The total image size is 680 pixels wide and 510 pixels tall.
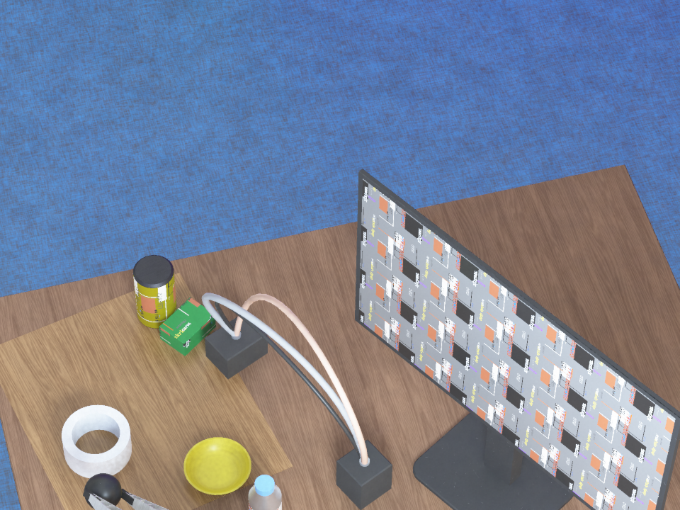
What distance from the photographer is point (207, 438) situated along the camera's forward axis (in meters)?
3.84

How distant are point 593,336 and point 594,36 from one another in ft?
5.34

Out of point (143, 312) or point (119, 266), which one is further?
point (119, 266)

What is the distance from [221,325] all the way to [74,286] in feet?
0.99

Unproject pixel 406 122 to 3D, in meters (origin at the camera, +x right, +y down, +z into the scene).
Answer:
(0.145, -0.290, 5.333)

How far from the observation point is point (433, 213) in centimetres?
414.8

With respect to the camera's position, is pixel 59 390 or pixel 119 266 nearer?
pixel 59 390

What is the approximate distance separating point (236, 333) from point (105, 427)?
25.7 centimetres

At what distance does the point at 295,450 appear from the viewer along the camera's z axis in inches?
151.98

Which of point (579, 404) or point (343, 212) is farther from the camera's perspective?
point (343, 212)

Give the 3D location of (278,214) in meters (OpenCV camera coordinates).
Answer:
(-0.131, -0.087, 5.178)

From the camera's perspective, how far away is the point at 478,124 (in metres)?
5.33

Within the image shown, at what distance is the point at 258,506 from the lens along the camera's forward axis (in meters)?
3.70

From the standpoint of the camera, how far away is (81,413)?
3.84 metres

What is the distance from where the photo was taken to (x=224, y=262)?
160.68 inches

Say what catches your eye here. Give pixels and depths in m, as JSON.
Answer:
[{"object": "can", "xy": [154, 290], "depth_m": 3.907}]

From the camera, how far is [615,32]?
5.50 m

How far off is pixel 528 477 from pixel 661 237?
4.707 ft
